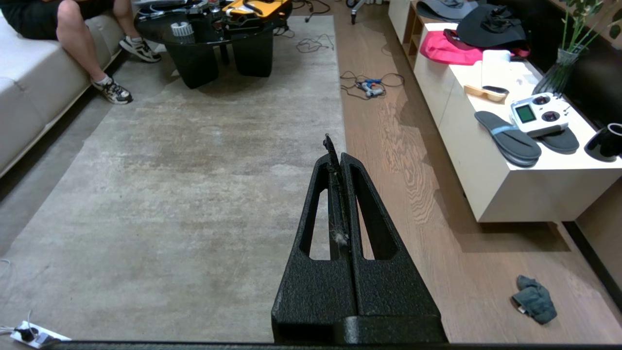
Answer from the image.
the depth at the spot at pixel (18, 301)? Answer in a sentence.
From the viewpoint of this photo, the spot at pixel (18, 301) is 1.15 meters away.
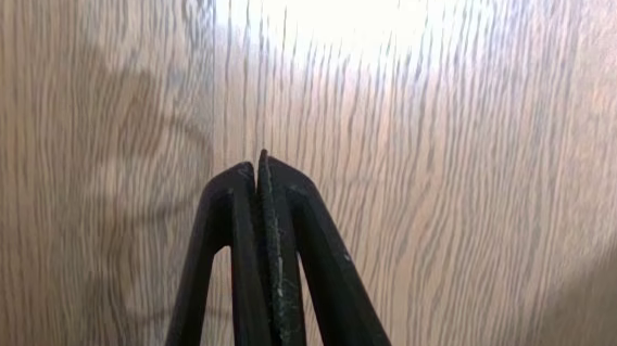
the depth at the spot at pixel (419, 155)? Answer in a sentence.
From the viewpoint of this photo, the spot at pixel (419, 155) is 0.53 meters away.
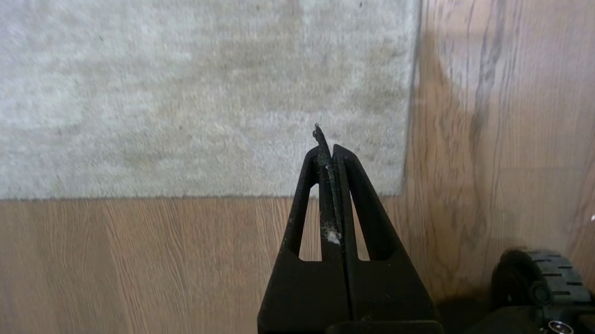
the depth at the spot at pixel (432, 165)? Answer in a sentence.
From the viewpoint of this photo, the spot at pixel (432, 165) is 0.53 meters away.
